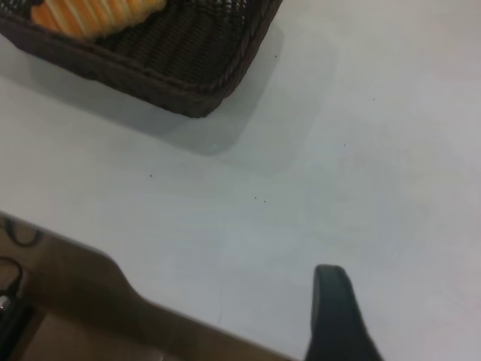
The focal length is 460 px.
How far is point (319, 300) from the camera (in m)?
0.105
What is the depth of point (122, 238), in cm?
42.9
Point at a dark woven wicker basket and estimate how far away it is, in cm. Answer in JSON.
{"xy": [181, 62], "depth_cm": 50.5}
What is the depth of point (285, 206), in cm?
45.1
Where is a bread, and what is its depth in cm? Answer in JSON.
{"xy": [80, 19], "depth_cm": 47.0}
